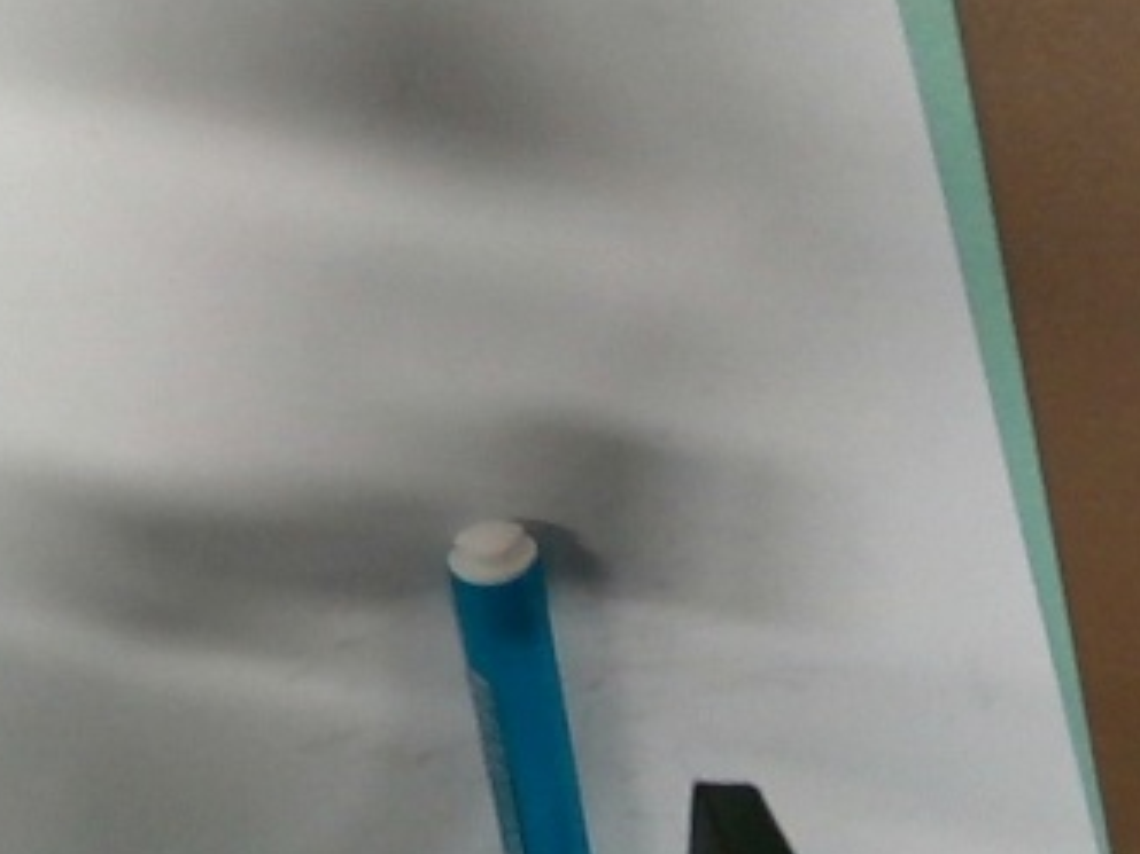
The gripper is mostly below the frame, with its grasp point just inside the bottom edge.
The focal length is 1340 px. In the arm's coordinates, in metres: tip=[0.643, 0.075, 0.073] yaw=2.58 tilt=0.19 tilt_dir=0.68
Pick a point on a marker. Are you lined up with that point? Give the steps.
Marker: pixel (501, 597)
Spot straight below the gripper: (358, 542)
Offset right in the image ≈ 0.025 m
Offset up in the image ≈ -0.002 m
Image right, in the arm's axes = (cos(yaw), sin(yaw)) = (cos(2.58), sin(2.58)) = (-0.846, 0.533)
Image up, in the arm's axes = (-sin(yaw), cos(yaw)) = (-0.533, -0.846)
Move = offset right × image right + offset up × image up = 0.025 × (-0.846, 0.533) + (-0.002) × (-0.533, -0.846) = (-0.020, 0.015) m
Goal = tip + move = (0.643, 0.075) + (-0.020, 0.015) = (0.623, 0.090) m
Distance to move = √((-0.020)² + 0.015²) = 0.025 m
Lined up (within 0.02 m)? 0.025 ≥ 0.02, so no
